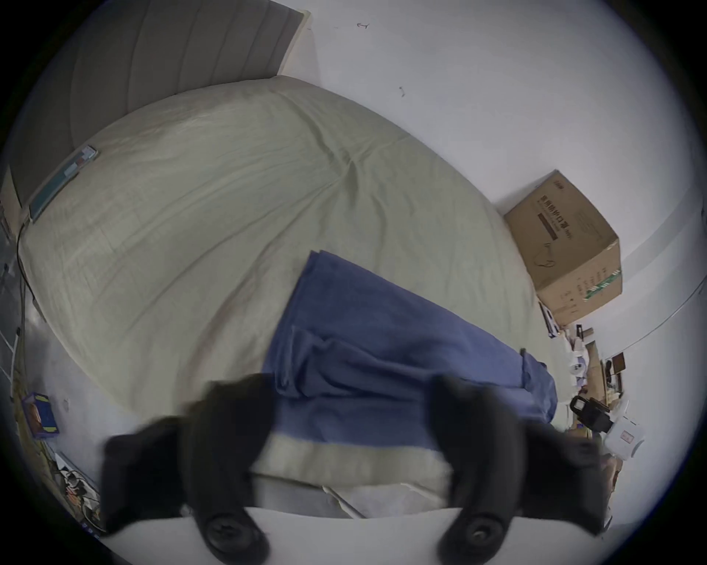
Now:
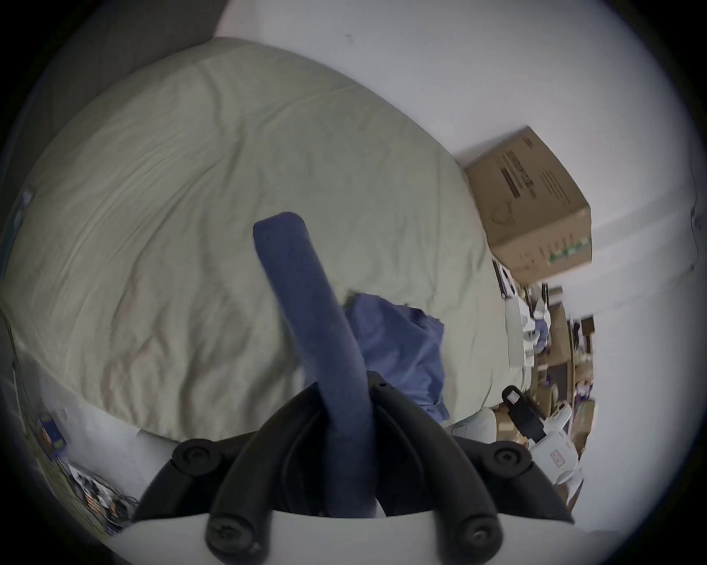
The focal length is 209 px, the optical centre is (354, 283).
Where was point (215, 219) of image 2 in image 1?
[348, 234]
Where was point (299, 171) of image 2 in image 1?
[404, 207]
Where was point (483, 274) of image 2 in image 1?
[536, 311]
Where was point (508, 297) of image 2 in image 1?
[553, 336]
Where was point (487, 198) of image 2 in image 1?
[527, 243]
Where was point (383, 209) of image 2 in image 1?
[466, 249]
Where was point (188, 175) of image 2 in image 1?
[310, 186]
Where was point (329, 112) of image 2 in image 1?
[405, 159]
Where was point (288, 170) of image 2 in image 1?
[396, 204]
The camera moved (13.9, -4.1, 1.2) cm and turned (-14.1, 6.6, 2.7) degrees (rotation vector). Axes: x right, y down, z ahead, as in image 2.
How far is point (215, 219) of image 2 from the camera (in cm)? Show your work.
Match in image 1: (348, 234)
Lens distortion: too large to triangulate
Depth by eye ≈ 22.5 cm
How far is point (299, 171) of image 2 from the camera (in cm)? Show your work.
Match in image 1: (404, 207)
Lens distortion: too large to triangulate
Depth by eye ≈ 32.0 cm
